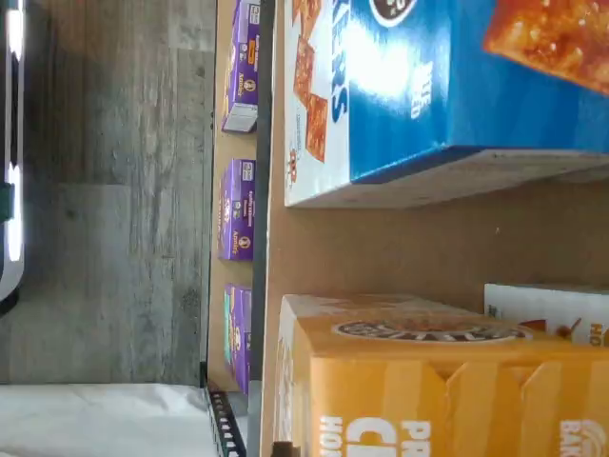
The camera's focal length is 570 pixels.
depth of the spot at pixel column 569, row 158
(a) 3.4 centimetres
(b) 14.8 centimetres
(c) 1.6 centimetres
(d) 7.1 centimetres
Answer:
(b)
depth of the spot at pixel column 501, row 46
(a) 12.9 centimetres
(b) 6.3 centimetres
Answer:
(a)
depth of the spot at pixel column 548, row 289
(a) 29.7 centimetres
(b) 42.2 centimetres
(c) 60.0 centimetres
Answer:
(a)
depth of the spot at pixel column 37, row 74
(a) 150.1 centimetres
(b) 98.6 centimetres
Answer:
(b)
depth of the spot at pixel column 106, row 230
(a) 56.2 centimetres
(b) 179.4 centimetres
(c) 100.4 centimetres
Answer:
(c)
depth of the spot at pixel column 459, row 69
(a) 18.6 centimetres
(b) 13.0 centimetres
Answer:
(b)
